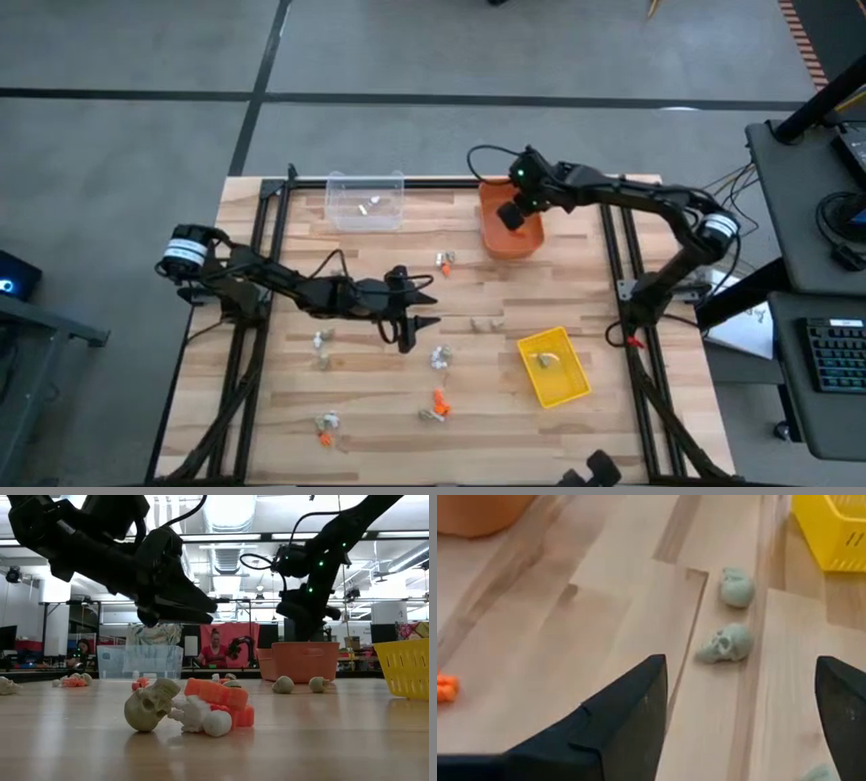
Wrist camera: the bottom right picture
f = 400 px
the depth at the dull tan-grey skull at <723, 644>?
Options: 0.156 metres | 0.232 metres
0.232 metres

